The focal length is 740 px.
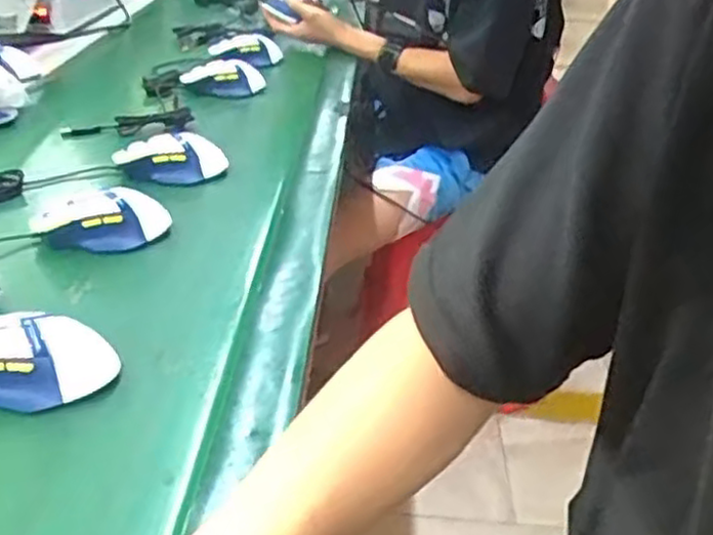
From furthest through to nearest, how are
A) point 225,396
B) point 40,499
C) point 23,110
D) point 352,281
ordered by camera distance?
1. point 352,281
2. point 23,110
3. point 225,396
4. point 40,499

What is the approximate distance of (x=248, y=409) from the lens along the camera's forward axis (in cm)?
49.7

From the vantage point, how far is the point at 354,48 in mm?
1265

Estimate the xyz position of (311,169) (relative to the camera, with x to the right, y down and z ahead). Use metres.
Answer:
(-0.051, -0.113, 0.857)

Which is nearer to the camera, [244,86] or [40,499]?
[40,499]

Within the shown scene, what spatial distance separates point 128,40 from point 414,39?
499 mm

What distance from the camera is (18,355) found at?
48.9 cm

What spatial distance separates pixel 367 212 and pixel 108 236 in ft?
2.20

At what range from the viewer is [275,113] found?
1084 mm

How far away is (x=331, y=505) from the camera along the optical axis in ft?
1.11

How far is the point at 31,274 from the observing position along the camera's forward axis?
628 millimetres

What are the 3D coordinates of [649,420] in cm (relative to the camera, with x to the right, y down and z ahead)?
(12.9, 6.8, 32.7)

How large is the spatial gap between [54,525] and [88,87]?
0.83 metres

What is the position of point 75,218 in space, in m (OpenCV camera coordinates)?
(-0.253, -0.044, 0.666)

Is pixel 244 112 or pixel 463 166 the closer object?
pixel 244 112

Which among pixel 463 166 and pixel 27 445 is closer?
pixel 27 445

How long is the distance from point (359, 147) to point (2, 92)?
598mm

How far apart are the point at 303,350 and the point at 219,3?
1.13 metres

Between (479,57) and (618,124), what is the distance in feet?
3.02

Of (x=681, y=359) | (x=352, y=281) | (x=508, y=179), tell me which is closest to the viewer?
(x=681, y=359)

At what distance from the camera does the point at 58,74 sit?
44.29 inches

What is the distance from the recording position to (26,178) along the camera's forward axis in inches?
29.56

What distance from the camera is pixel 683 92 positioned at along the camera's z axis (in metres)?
0.26
